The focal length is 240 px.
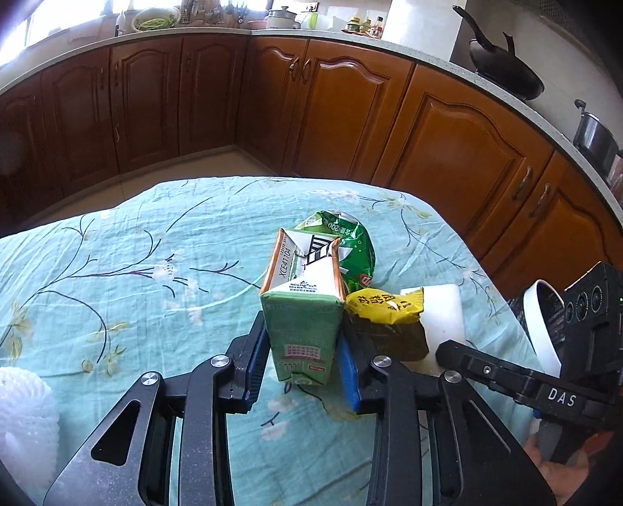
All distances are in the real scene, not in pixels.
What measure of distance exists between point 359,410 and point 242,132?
140.9 centimetres

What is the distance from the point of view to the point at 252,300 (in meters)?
0.18

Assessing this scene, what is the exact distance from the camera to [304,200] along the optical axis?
11.03 inches

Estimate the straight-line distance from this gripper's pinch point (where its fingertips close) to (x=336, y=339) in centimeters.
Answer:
3.4

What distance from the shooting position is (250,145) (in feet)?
3.92

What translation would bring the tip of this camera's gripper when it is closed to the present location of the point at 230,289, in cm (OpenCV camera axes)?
(-5.4, -0.9, 5.0)

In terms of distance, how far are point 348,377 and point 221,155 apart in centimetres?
144.0

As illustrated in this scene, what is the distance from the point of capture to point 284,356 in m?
0.11

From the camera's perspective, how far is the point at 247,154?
4.121 ft

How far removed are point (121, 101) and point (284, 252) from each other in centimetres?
119.6

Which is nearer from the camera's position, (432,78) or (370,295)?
(370,295)

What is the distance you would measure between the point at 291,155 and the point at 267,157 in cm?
19.4

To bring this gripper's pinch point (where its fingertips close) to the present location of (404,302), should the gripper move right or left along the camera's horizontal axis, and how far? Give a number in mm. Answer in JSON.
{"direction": "right", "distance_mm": 60}

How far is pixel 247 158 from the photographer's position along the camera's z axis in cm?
127.2

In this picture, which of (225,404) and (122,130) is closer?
(225,404)

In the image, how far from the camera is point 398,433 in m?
0.05

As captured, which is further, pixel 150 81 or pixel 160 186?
pixel 150 81

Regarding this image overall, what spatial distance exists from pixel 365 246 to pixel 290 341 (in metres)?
0.12

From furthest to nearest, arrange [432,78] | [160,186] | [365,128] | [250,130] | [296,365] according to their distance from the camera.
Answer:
1. [250,130]
2. [365,128]
3. [432,78]
4. [160,186]
5. [296,365]

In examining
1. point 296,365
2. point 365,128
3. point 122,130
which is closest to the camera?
point 296,365

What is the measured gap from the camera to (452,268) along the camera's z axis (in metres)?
0.26

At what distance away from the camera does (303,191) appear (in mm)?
304

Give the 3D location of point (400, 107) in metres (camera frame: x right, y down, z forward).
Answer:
(0.297, -0.440, 0.570)

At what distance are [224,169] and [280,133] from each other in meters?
0.39

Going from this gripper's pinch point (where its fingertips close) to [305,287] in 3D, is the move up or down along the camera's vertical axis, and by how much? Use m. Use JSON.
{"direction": "up", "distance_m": 0.023}

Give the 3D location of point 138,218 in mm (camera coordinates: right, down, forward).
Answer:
(-167, -39, 205)

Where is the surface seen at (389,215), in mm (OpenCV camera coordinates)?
(118, -53, 299)
